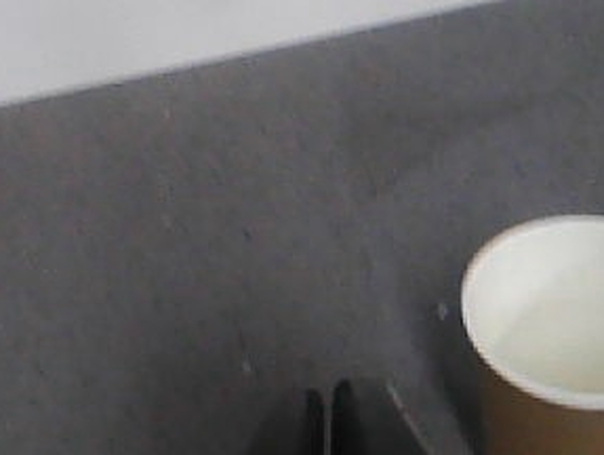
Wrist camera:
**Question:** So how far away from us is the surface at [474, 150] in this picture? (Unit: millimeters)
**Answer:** 626

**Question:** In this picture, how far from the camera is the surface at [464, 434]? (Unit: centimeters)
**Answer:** 48.9

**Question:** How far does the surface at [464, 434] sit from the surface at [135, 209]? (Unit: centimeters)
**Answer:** 24.7

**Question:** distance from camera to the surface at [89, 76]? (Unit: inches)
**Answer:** 28.1

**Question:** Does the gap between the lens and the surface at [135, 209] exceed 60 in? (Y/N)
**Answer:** N

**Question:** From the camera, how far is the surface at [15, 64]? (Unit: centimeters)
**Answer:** 69.4

